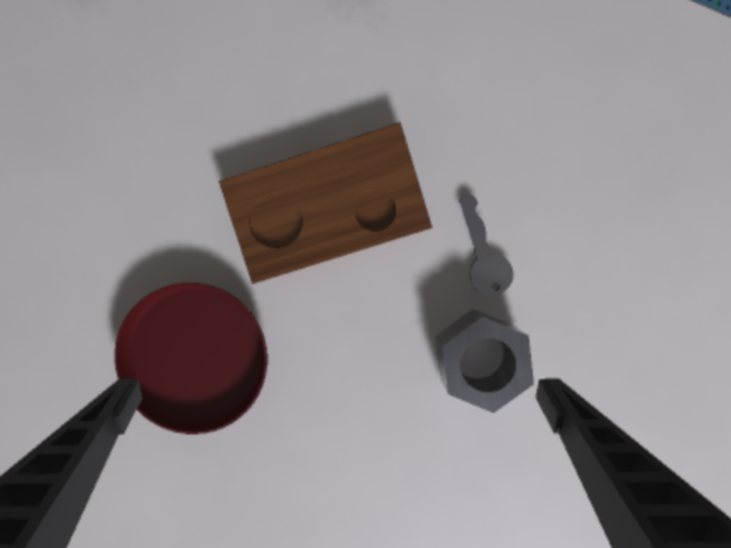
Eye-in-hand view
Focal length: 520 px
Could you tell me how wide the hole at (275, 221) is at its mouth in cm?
2.5
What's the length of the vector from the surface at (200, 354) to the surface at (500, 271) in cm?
14.9
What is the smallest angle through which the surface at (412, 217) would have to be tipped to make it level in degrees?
0
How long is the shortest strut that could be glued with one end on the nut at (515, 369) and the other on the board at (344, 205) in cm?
4.4
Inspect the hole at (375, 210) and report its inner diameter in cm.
1.9
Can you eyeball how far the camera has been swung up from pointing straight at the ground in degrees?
6
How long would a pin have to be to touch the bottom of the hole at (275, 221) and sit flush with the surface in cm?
0.3
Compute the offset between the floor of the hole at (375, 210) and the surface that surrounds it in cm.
0.4
